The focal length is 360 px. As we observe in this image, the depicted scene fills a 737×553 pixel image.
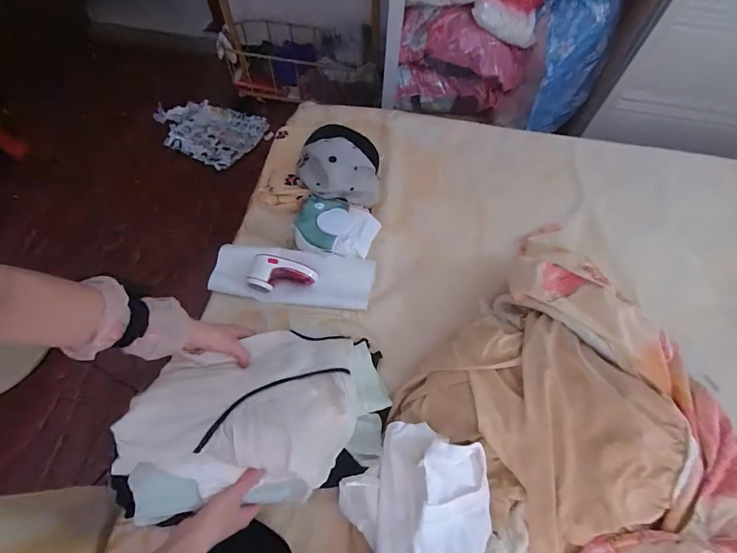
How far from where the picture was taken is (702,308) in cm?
80.3

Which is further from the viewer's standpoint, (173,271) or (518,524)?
(173,271)

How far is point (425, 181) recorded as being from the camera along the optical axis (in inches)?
36.64

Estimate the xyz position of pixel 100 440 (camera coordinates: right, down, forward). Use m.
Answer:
(-0.830, 0.508, 1.130)

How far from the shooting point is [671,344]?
0.554m

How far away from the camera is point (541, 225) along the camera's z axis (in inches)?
34.31

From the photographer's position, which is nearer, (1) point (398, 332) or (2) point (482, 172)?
(1) point (398, 332)

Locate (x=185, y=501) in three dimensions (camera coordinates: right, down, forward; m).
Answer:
(-0.245, 0.301, 0.488)

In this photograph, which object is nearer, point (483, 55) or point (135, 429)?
point (135, 429)

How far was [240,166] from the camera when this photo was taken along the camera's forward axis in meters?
1.567

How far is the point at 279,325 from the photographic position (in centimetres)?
73.4

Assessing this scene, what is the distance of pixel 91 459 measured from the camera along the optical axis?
110.6 centimetres

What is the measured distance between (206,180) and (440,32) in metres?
1.101

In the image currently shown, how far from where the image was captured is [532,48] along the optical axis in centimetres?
133.3

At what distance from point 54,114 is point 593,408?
6.714ft

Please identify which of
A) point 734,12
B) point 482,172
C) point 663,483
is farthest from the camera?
point 734,12

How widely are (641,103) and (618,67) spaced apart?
0.557 ft

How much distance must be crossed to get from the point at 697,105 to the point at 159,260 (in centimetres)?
204.5

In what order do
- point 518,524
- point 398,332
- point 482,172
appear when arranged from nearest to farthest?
point 518,524 < point 398,332 < point 482,172

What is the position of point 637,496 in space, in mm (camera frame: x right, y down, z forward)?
(342, 281, 463)

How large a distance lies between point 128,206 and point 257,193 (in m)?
0.940

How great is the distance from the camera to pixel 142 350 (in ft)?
1.659

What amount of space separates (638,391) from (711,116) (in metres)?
1.416
